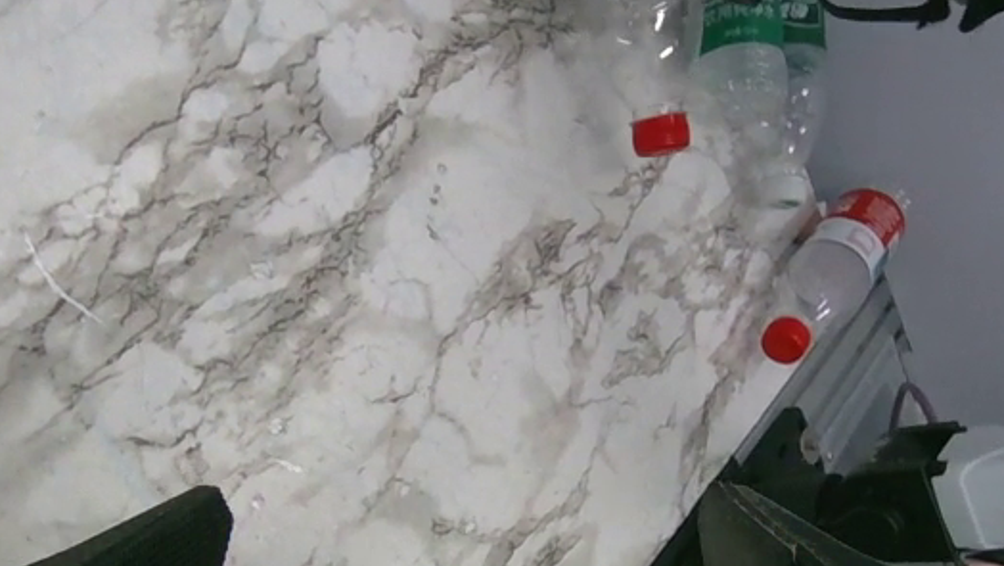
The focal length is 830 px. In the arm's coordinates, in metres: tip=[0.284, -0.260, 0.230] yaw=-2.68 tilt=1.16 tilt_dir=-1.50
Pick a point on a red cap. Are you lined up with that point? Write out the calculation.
Red cap: pixel (660, 133)
Going straight down, the gripper lands at: (96, 506)
Error right in the image ≈ 0.279 m
Error up in the image ≈ 0.217 m
Image right, in the arm's axes = (cos(yaw), sin(yaw)) = (cos(-2.68), sin(-2.68)) = (-0.895, -0.445)
Image up, in the arm's axes = (-sin(yaw), cos(yaw)) = (0.445, -0.895)
Move = error right × image right + error up × image up = 0.279 × (-0.895, -0.445) + 0.217 × (0.445, -0.895) = (-0.153, -0.318) m
New position = tip + move = (0.284, -0.260) + (-0.153, -0.318) = (0.131, -0.578) m
Distance to move = √((-0.153)² + (-0.318)²) = 0.353 m
Lined up (within 0.02 m)? 0.353 ≥ 0.02, so no
